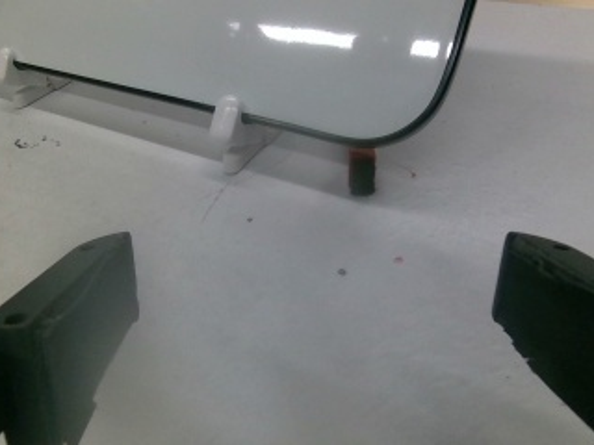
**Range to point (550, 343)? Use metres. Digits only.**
0.080

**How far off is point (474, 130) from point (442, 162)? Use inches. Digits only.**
1.3

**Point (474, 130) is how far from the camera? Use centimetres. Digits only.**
21.0

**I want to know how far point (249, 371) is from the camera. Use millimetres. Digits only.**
129

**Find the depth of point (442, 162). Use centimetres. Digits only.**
19.4

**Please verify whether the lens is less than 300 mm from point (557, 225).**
Yes

